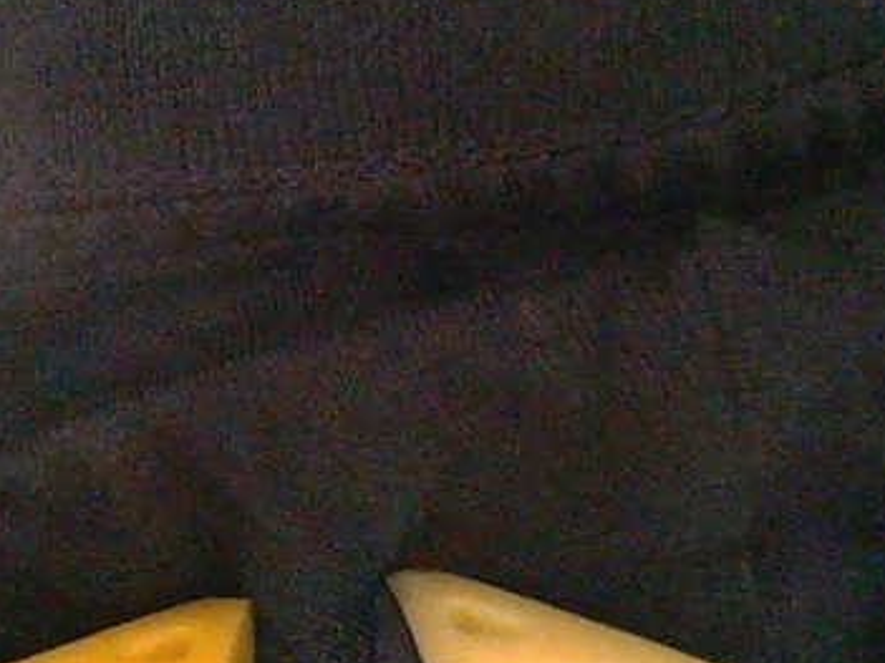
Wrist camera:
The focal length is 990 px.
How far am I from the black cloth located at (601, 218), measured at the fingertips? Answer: 4.7 cm
